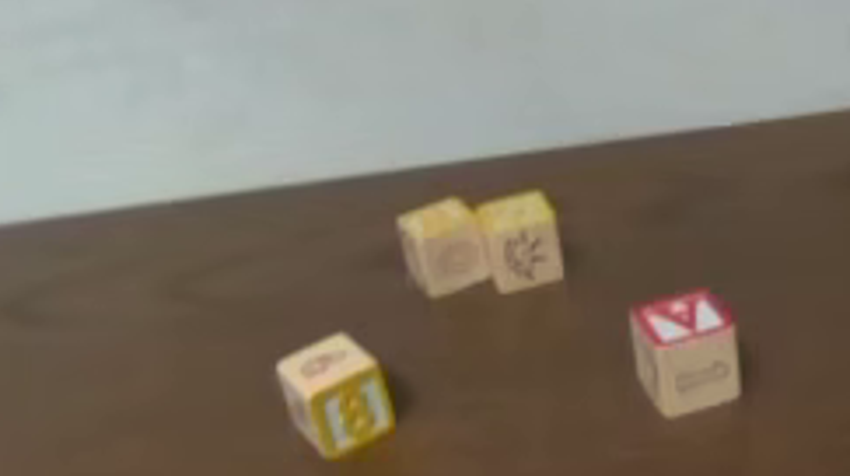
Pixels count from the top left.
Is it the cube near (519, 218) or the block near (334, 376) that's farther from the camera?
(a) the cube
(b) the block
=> a
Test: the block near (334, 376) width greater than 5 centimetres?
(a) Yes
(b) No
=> b
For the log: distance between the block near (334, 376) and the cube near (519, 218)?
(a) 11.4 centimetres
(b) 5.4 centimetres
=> a
